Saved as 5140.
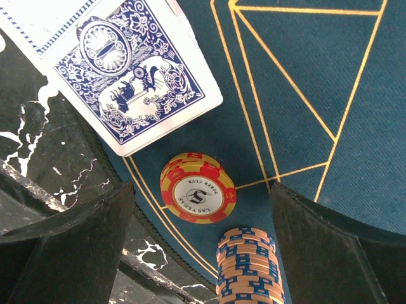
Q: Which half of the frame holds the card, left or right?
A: left
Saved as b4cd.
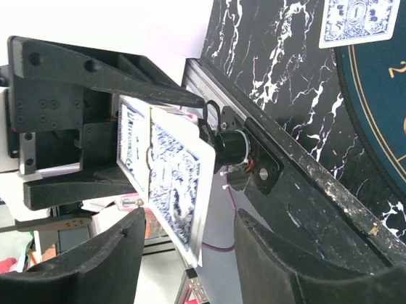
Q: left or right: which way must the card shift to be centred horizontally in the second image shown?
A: left
